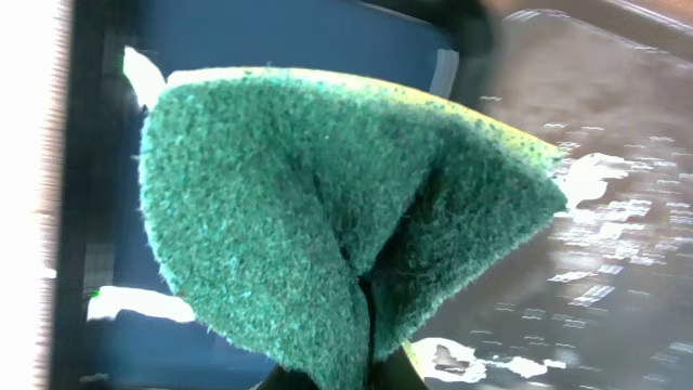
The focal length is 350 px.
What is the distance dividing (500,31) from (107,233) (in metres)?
0.250

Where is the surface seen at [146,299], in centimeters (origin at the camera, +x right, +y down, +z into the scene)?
(-12.0, 6.1, 20.7)

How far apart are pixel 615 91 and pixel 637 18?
0.042 meters

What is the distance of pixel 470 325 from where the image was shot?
249mm

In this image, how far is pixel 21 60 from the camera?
16.9cm

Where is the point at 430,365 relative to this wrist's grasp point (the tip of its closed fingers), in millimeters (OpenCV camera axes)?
(60, 88, 156)

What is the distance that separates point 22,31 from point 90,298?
0.462ft

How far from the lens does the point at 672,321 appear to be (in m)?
0.282

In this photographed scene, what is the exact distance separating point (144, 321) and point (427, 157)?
0.211 meters

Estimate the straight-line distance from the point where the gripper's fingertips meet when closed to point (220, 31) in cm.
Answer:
15.8

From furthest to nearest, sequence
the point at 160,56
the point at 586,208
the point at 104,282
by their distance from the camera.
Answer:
the point at 586,208, the point at 104,282, the point at 160,56

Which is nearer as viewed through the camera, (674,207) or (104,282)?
(104,282)

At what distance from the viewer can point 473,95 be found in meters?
0.209

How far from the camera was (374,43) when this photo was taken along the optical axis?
0.629 ft

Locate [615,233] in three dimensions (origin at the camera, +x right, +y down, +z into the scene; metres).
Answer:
(0.193, 0.027, 0.251)

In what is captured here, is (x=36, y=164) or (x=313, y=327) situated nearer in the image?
(x=313, y=327)

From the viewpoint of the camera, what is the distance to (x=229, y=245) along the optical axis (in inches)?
2.83

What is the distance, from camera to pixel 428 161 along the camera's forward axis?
0.253 feet

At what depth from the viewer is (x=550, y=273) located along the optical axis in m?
0.251

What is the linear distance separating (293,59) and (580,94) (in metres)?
0.180

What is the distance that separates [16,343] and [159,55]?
0.601 feet

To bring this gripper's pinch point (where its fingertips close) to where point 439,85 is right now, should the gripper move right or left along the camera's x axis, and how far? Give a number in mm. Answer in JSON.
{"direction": "right", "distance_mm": 53}

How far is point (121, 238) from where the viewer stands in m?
0.196

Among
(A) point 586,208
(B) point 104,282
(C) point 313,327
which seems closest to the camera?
(C) point 313,327

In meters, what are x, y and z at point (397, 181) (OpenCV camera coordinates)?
(0.011, -0.003, 0.078)

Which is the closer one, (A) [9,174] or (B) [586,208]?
(A) [9,174]

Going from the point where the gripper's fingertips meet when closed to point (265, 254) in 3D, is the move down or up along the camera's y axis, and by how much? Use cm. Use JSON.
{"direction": "up", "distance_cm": 2.2}
